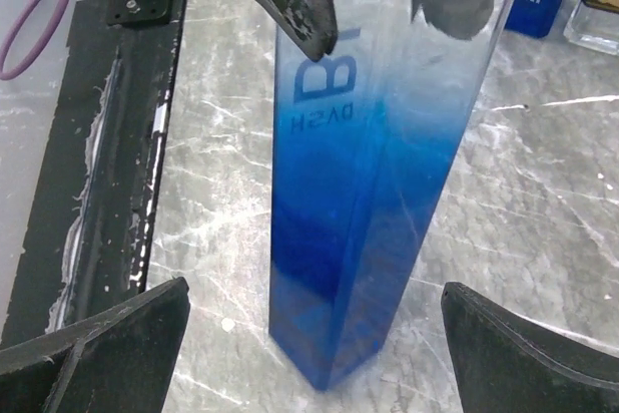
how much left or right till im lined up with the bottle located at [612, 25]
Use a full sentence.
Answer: Laterally, the bottle located at [612, 25] lies away from the gripper tips by 23.0 centimeters to the right.
